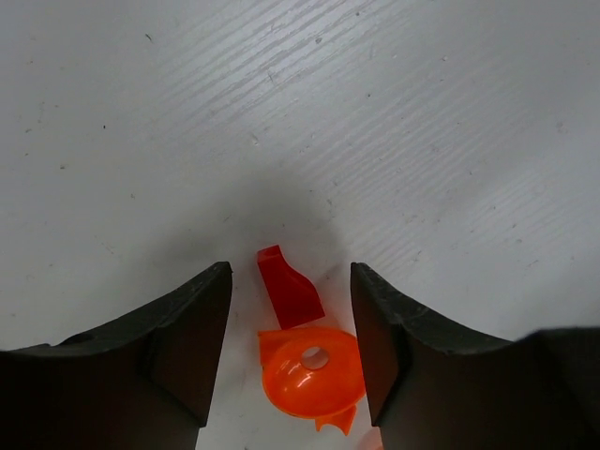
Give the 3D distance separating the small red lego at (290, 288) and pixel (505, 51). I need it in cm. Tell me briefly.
Just about 12.9 cm.

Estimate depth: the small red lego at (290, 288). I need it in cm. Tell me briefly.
Depth: 14.8 cm.

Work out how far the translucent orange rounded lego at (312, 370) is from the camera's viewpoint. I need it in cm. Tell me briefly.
Maybe 16.3 cm.

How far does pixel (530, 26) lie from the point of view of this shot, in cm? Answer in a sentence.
Its depth is about 14.5 cm.

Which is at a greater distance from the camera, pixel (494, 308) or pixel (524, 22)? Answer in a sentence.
That's pixel (494, 308).

